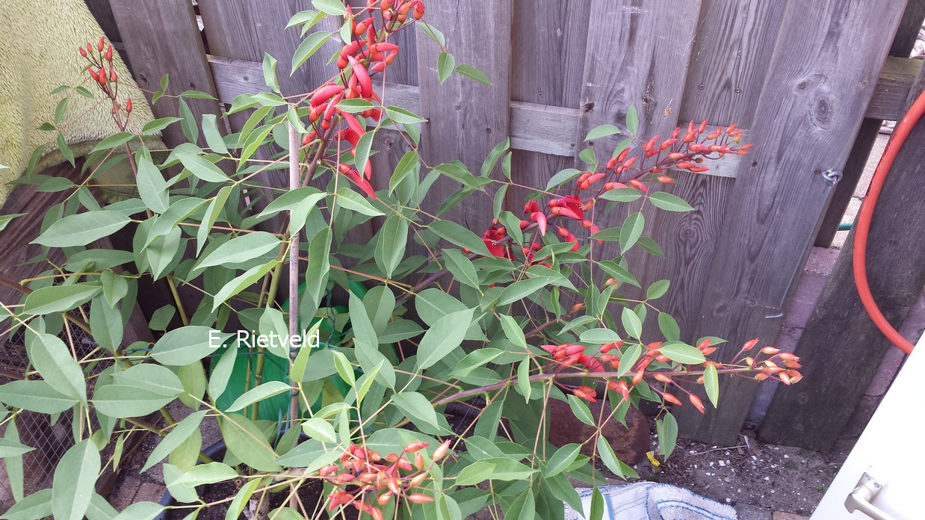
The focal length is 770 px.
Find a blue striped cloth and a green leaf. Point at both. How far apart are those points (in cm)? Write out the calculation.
Blue striped cloth: at (652, 504), depth ≈ 134.8 cm
Green leaf: at (82, 228), depth ≈ 81.9 cm
Difference across the image ≈ 87.1 cm
Depth difference = 134.8 − 81.9 = 52.9 cm
Total distance = √(difference across the image² + depth difference²) = √(87.1² + 52.9²) = 101.9 cm
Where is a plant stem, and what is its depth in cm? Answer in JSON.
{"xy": [564, 376], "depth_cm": 78.1}
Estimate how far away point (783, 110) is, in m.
1.009
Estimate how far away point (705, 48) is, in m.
1.006
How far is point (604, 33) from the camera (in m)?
1.001
